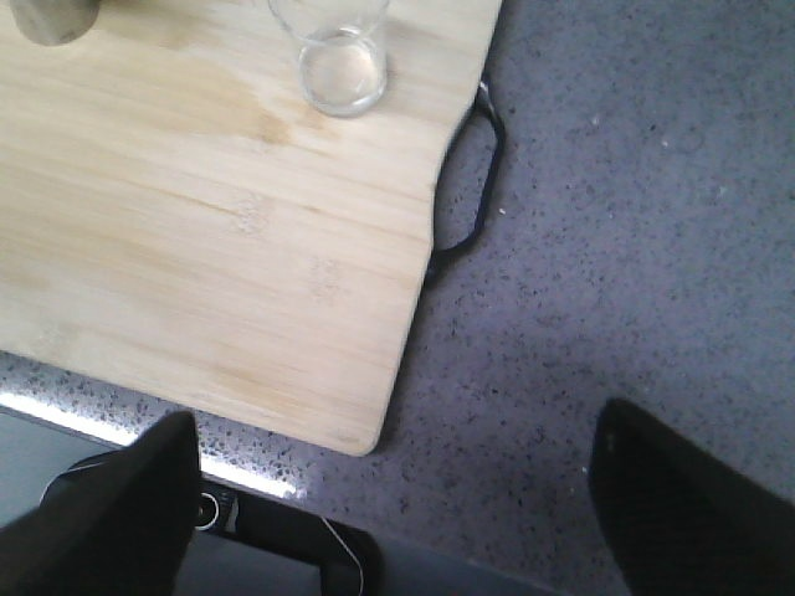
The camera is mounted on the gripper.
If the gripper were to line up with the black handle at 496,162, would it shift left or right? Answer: right
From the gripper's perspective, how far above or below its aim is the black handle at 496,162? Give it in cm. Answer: 2.2 up
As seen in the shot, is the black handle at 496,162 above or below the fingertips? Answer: Above.
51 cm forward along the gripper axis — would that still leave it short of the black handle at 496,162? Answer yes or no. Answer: No.
